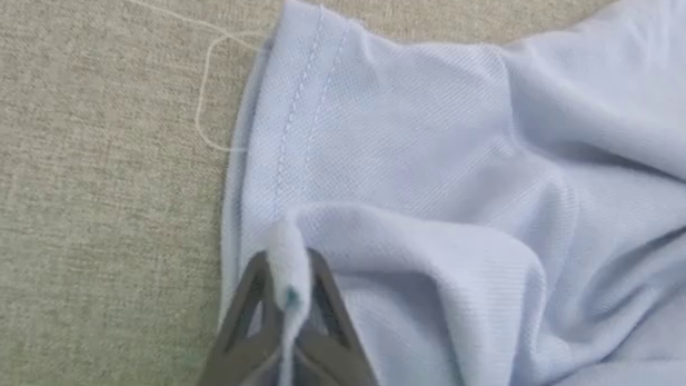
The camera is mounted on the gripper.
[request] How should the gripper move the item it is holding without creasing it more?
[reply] Keep a light but firm pinch on the edge and lift it slowly so the folds can fall open.
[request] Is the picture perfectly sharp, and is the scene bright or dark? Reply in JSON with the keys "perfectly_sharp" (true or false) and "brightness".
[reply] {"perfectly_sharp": false, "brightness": "bright"}
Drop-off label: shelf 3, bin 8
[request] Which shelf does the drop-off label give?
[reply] Shelf 3
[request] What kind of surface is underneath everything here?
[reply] A beige-grey woven fabric surface
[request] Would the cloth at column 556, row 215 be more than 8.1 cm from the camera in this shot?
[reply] yes
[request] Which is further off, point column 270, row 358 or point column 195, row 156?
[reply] point column 195, row 156
